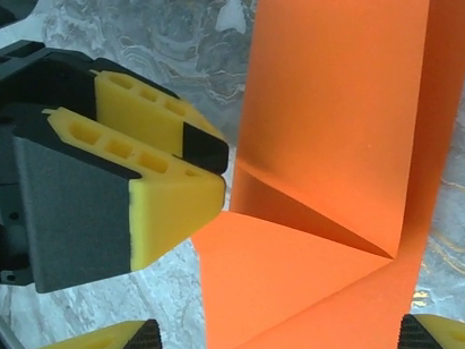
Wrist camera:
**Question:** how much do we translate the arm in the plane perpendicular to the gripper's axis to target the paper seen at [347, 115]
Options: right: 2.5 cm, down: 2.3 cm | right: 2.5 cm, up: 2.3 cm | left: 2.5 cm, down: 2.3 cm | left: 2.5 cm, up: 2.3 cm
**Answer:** right: 2.5 cm, up: 2.3 cm

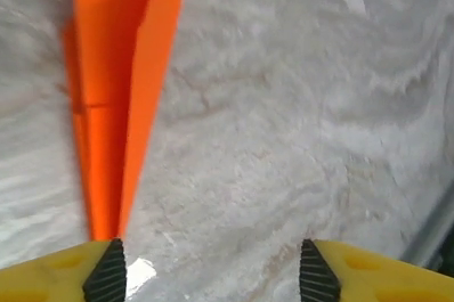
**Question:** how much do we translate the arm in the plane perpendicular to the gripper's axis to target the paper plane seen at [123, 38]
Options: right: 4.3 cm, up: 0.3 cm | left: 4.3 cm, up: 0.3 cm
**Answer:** left: 4.3 cm, up: 0.3 cm

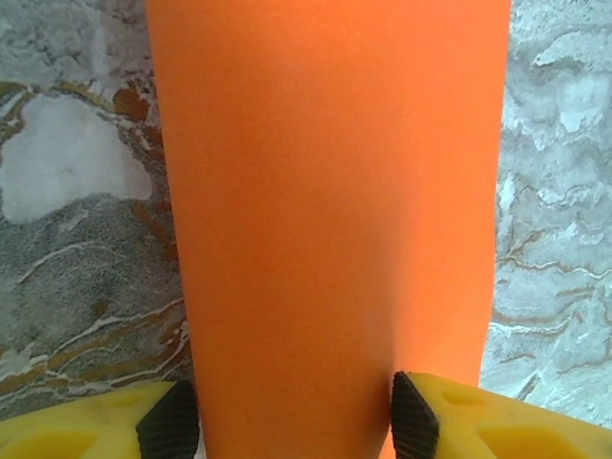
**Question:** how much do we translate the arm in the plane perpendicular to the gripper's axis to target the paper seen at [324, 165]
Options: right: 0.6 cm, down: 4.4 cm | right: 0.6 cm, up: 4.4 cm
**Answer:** right: 0.6 cm, up: 4.4 cm

